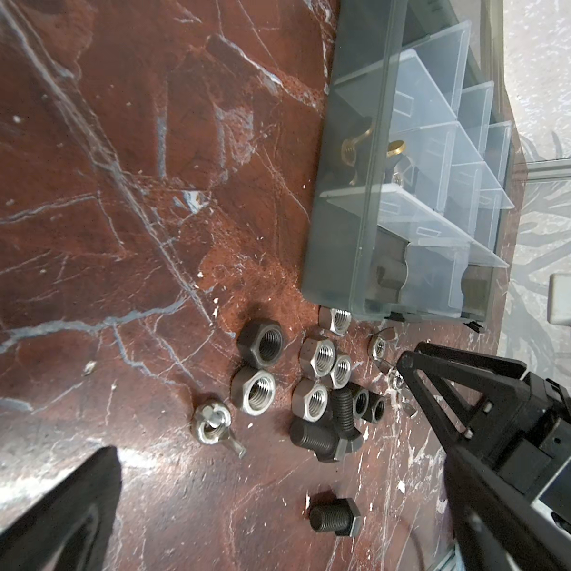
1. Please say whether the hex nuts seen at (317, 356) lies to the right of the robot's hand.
Yes.
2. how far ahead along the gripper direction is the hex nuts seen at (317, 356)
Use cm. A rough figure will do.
12
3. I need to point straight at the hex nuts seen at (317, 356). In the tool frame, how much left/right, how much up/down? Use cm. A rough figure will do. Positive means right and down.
(2, 5)
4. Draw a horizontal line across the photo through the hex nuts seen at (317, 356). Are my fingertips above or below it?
Below.
